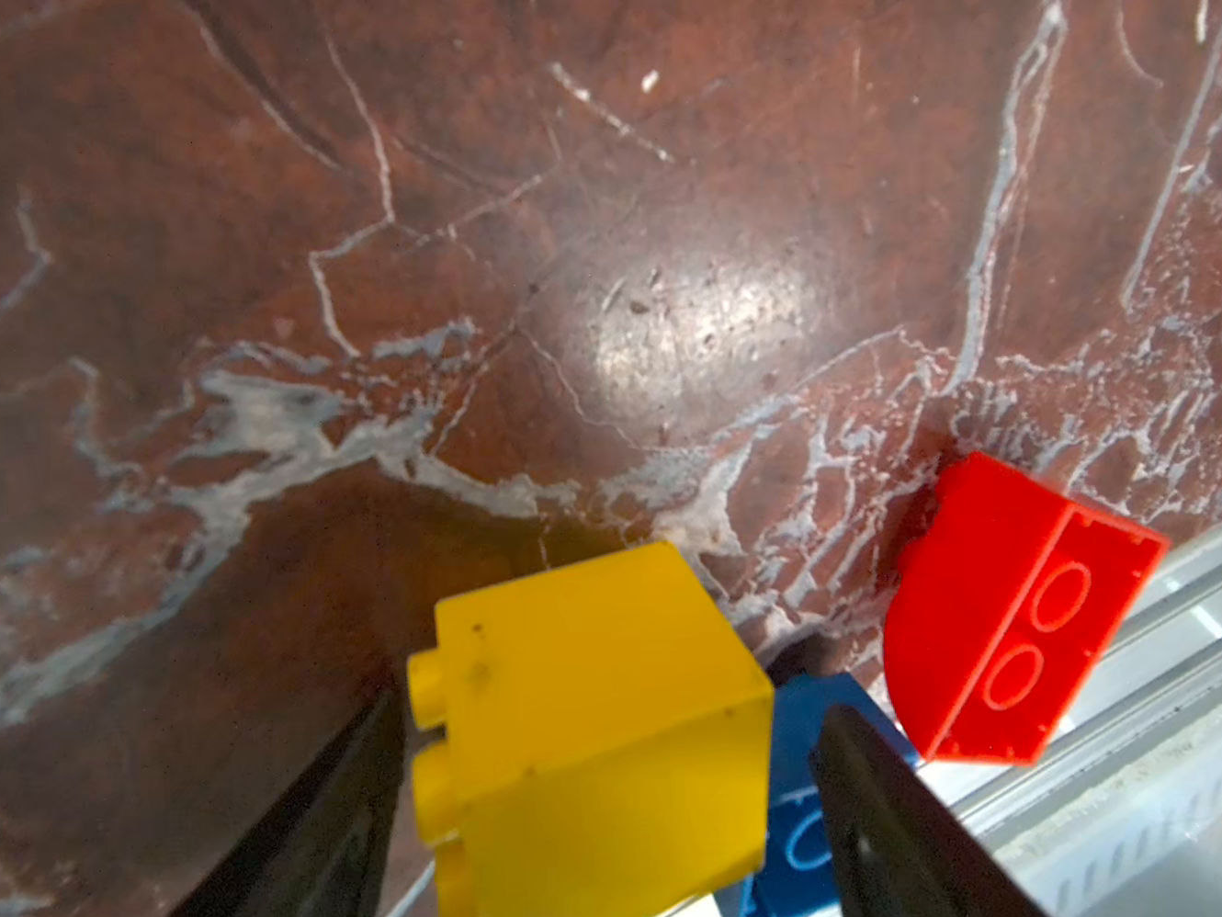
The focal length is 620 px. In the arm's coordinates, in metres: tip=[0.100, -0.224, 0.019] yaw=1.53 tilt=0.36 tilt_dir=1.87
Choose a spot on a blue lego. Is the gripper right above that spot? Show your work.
Blue lego: at (791, 885)
Spot straight below the gripper: (603, 745)
Gap right in the image: about 0.032 m
Gap up in the image: about -0.036 m
Image right, in the arm's axes = (cos(yaw), sin(yaw)) = (cos(1.53), sin(1.53)) = (0.041, 0.999)
Image up, in the arm's axes = (-sin(yaw), cos(yaw)) = (-0.999, 0.041)
Move = gap right * image right + gap up * image up = 0.032 * (0.041, 0.999) + (-0.036) * (-0.999, 0.041) = (0.037, 0.030) m
New position = tip + move = (0.100, -0.224) + (0.037, 0.030) = (0.137, -0.194) m
Distance to move = sqrt(0.037^2 + 0.030^2) = 0.048 m
Lined up (within 0.02 m)? 0.048 >= 0.02, so no
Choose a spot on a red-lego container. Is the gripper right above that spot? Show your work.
Red-lego container: at (1024, 575)
Spot straight below the gripper: (603, 745)
Gap right in the image: about 0.066 m
Gap up in the image: about 0.021 m
Image right, in the arm's axes = (cos(yaw), sin(yaw)) = (cos(1.53), sin(1.53)) = (0.041, 0.999)
Image up, in the arm's axes = (-sin(yaw), cos(yaw)) = (-0.999, 0.041)
Move = gap right * image right + gap up * image up = 0.066 * (0.041, 0.999) + 0.021 * (-0.999, 0.041) = (-0.018, 0.067) m
New position = tip + move = (0.100, -0.224) + (-0.018, 0.067) = (0.082, -0.157) m
Distance to move = sqrt((-0.018)^2 + 0.067^2) = 0.069 m
Lined up (within 0.02 m)? 0.069 >= 0.02, so no
